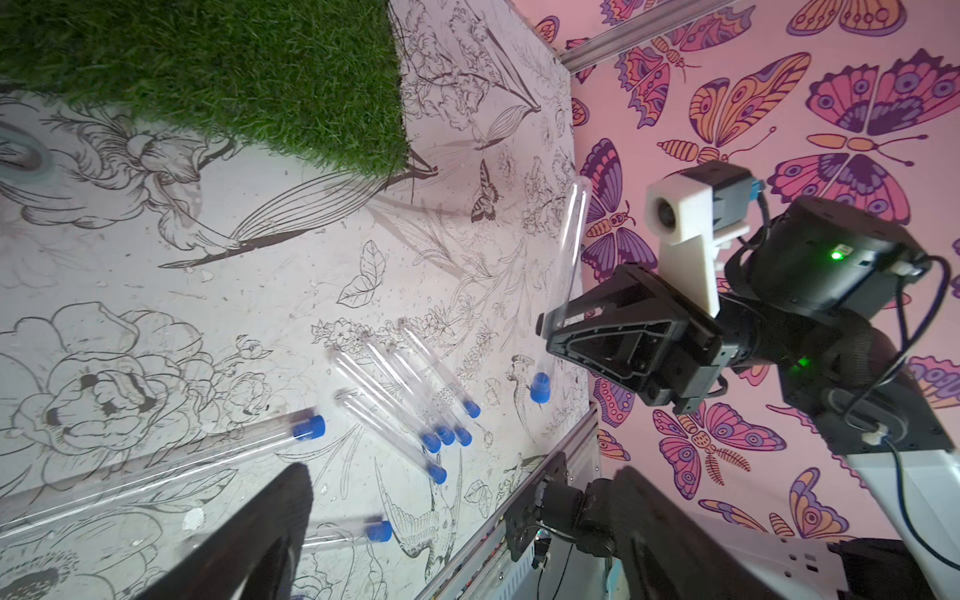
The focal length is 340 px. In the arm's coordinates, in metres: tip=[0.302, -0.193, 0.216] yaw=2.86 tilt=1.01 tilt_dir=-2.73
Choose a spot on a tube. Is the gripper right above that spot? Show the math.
Tube: at (355, 405)
Where the gripper would land: (226, 396)
Offset right in the picture: about 0.098 m
Offset up in the picture: about -0.021 m
Picture right, in the arm's axes = (cos(yaw), sin(yaw)) = (cos(2.86), sin(2.86)) = (-0.961, 0.278)
Picture up, in the arm's axes = (-sin(yaw), cos(yaw)) = (-0.278, -0.961)
Move = offset right * picture right + offset up * picture up = 0.098 * (-0.961, 0.278) + (-0.021) * (-0.278, -0.961) = (-0.088, 0.047) m
New position = tip + move = (0.302, -0.193) + (-0.088, 0.047) = (0.214, -0.146) m
Length of the move = sqrt((-0.088)^2 + 0.047^2) = 0.100 m
Lined up (within 0.02 m)? 0.100 >= 0.02, so no
